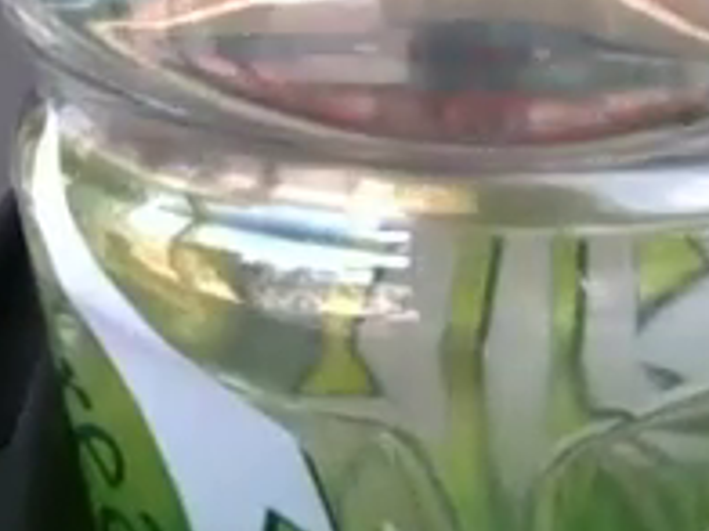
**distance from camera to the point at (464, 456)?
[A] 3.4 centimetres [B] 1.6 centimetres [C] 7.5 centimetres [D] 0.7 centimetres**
[C] 7.5 centimetres

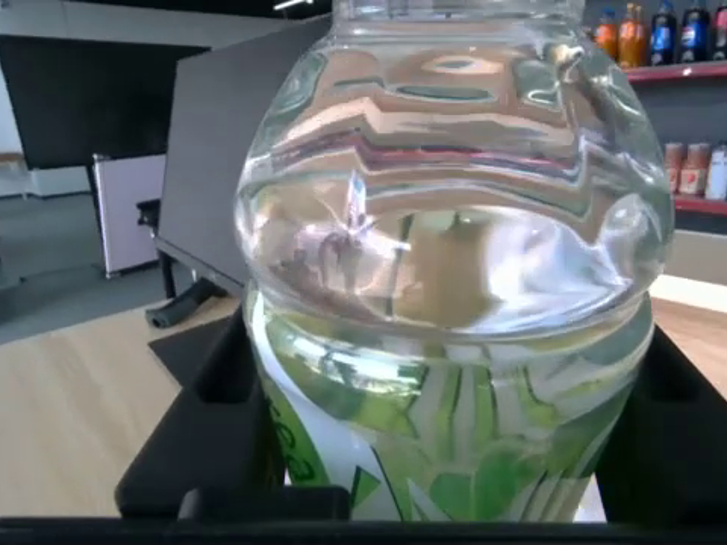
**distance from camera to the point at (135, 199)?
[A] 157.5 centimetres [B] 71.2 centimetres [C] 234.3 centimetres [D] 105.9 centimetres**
[D] 105.9 centimetres

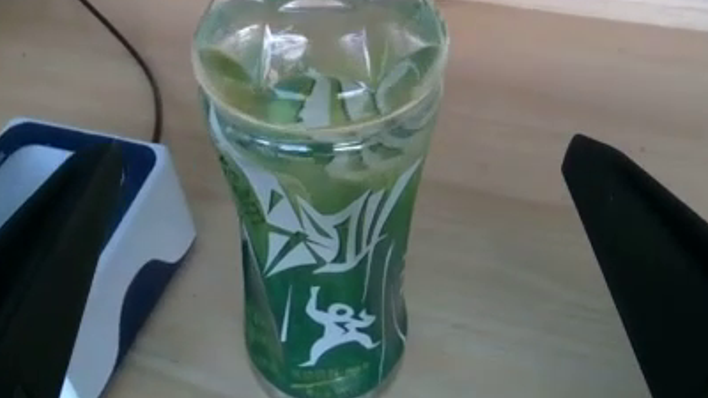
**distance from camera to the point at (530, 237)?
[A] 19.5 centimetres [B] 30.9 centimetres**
[B] 30.9 centimetres

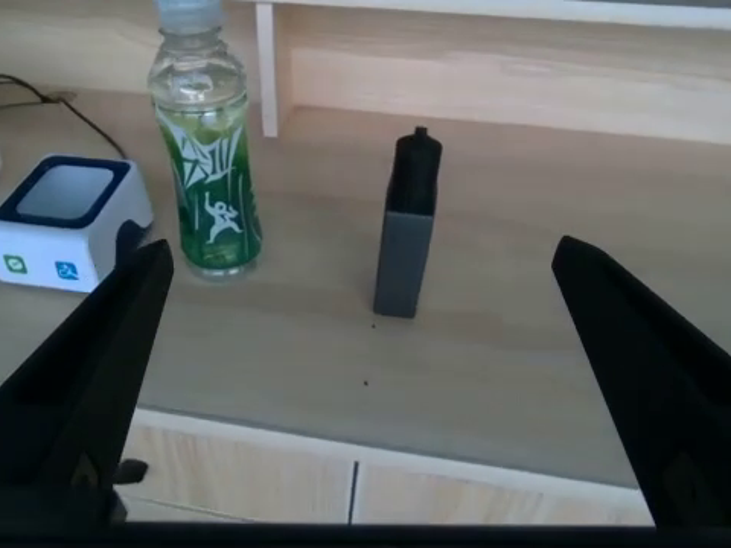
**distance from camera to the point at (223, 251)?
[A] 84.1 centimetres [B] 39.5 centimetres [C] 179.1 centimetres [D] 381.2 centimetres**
[B] 39.5 centimetres

